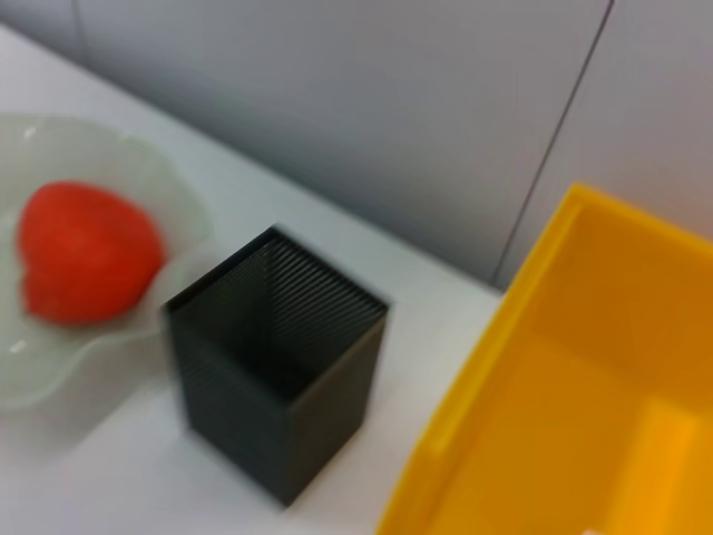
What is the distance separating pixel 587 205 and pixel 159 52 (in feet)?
1.19

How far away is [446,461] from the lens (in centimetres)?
27.1

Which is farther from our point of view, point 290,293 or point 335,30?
point 335,30

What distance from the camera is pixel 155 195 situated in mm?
419

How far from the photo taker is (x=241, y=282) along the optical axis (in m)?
0.32

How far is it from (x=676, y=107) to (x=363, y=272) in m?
0.21

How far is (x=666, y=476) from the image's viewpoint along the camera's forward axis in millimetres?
380

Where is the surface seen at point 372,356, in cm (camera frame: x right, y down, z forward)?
(0.4, 4.0, 30.9)

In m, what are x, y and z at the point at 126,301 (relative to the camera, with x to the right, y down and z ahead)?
(-0.132, 0.018, 0.377)

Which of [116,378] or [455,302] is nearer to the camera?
[116,378]

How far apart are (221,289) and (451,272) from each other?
200 mm

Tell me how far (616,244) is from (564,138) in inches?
3.23

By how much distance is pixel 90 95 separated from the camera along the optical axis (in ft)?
1.77

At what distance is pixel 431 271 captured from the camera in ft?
1.52

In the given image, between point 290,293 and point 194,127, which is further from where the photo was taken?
point 194,127

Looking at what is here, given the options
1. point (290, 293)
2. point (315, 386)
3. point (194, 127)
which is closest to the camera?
point (315, 386)

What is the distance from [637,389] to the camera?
1.364ft

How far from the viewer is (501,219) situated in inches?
18.40

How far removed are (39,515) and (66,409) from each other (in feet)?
0.19

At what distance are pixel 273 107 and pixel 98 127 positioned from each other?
13.0 cm

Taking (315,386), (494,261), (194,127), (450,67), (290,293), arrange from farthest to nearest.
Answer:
(194,127), (494,261), (450,67), (290,293), (315,386)

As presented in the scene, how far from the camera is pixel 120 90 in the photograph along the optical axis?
548 mm

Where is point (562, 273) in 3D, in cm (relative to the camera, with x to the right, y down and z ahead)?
(11.2, 0.3, 38.3)
